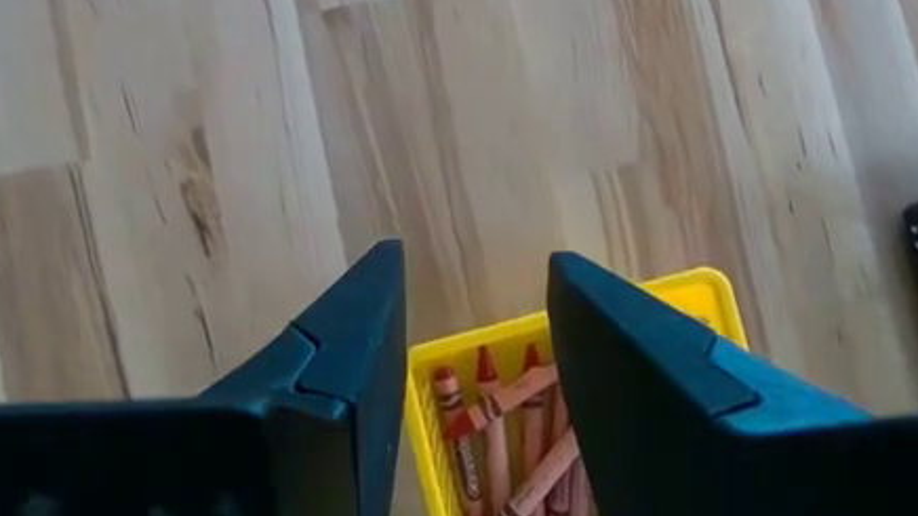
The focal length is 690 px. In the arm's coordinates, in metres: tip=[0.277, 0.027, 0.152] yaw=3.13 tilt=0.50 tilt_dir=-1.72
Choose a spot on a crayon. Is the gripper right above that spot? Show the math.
Crayon: pixel (447, 382)
Where the gripper would land: (427, 262)
Offset right in the picture ≈ 0.008 m
Offset up in the picture ≈ -0.044 m
Picture right, in the arm's axes = (cos(yaw), sin(yaw)) = (cos(3.13), sin(3.13)) = (-1.000, 0.012)
Picture up, in the arm's axes = (-sin(yaw), cos(yaw)) = (-0.012, -1.000)
Move = offset right × picture right + offset up × picture up = 0.008 × (-1.000, 0.012) + (-0.044) × (-0.012, -1.000) = (-0.007, 0.044) m
Goal = tip + move = (0.277, 0.027) + (-0.007, 0.044) = (0.270, 0.071) m
Distance to move = √((-0.007)² + 0.044²) = 0.045 m
Lined up (within 0.02 m)? 0.045 ≥ 0.02, so no
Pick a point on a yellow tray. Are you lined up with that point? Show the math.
Yellow tray: pixel (695, 291)
Where the gripper would land: (427, 262)
Offset right in the picture ≈ 0.087 m
Offset up in the picture ≈ -0.009 m
Picture right, in the arm's axes = (cos(yaw), sin(yaw)) = (cos(3.13), sin(3.13)) = (-1.000, 0.012)
Picture up, in the arm's axes = (-sin(yaw), cos(yaw)) = (-0.012, -1.000)
Move = offset right × picture right + offset up × picture up = 0.087 × (-1.000, 0.012) + (-0.009) × (-0.012, -1.000) = (-0.087, 0.010) m
Goal = tip + move = (0.277, 0.027) + (-0.087, 0.010) = (0.190, 0.037) m
Distance to move = √((-0.087)² + 0.010²) = 0.088 m
Lined up (within 0.02 m)? 0.088 ≥ 0.02, so no
